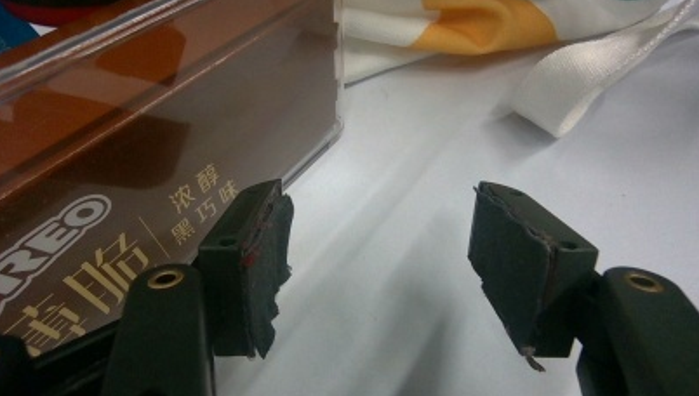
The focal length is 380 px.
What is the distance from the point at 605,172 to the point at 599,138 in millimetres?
21

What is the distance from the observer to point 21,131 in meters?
0.066

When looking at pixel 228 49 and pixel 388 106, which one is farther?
pixel 388 106

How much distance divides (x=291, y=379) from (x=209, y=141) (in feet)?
0.230

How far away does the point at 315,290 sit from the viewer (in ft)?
0.396

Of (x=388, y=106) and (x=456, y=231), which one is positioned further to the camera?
(x=388, y=106)

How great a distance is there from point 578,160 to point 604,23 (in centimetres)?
9.7

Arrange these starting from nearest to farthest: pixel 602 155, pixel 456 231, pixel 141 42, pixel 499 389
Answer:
pixel 141 42, pixel 499 389, pixel 456 231, pixel 602 155

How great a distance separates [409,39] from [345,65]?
0.101 ft

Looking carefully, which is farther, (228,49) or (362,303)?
(362,303)

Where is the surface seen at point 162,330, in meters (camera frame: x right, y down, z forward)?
(-0.027, 0.019, 0.053)

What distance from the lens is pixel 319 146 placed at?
0.152 meters

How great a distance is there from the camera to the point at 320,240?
0.132 metres

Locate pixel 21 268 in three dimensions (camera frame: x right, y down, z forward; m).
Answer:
(-0.068, 0.015, 0.076)

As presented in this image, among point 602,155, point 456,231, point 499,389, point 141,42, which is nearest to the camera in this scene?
point 141,42

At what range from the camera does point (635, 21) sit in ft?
0.679

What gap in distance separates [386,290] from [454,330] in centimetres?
2.3

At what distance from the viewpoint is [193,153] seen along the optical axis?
101mm

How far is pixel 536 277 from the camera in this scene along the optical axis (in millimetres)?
71

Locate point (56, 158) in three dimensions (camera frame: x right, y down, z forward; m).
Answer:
(-0.058, -0.008, 0.073)

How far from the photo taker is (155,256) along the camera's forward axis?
106mm

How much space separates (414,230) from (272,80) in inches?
2.74

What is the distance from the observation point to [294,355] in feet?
0.356
